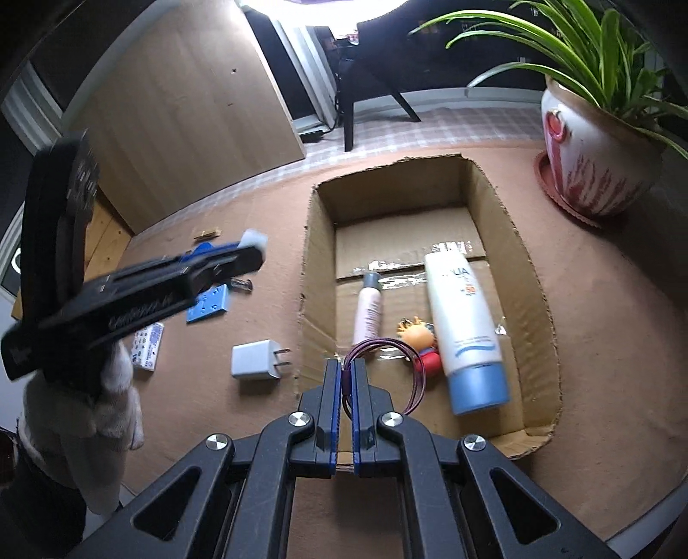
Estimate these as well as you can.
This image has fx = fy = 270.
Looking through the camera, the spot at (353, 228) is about 296mm away.
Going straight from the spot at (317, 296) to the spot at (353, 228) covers 111mm.
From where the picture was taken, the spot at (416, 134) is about 373mm away.
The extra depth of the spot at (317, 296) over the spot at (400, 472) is 163mm.
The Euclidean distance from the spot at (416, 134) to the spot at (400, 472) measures 460mm.
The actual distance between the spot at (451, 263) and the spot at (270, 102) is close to 384mm.
